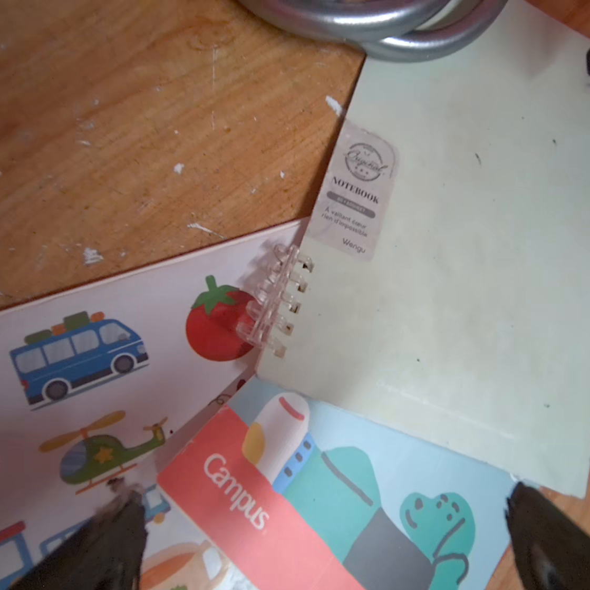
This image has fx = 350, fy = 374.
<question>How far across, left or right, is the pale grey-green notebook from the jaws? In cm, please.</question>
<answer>right 8.9</answer>
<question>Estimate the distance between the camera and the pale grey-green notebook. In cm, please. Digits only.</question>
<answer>19.2</answer>
